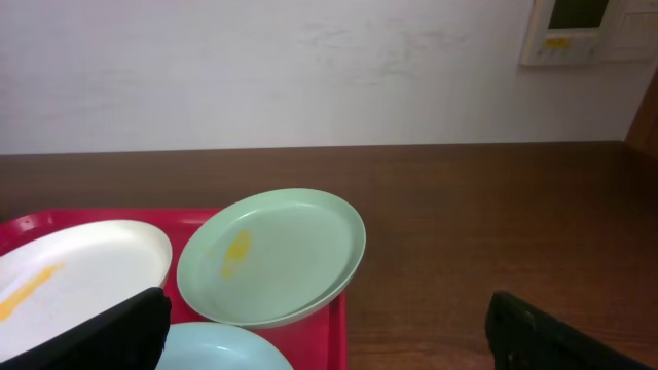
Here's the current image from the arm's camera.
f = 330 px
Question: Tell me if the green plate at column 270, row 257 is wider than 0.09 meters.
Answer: yep

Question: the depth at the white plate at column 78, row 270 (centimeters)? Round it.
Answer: approx. 35 centimeters

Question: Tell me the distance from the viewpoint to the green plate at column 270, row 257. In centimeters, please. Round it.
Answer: approx. 35 centimeters

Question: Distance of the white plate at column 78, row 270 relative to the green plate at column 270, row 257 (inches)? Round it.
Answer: approx. 8 inches

